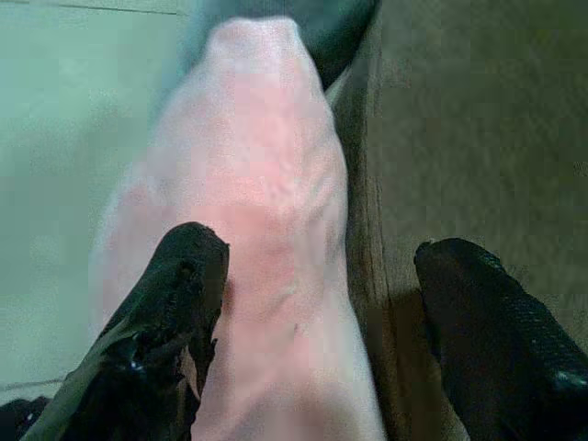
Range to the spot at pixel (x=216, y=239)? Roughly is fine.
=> Looks like 10 centimeters.
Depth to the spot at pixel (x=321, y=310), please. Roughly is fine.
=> The depth is 12 centimeters.
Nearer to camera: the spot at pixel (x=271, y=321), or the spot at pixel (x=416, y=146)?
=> That would be the spot at pixel (x=271, y=321).
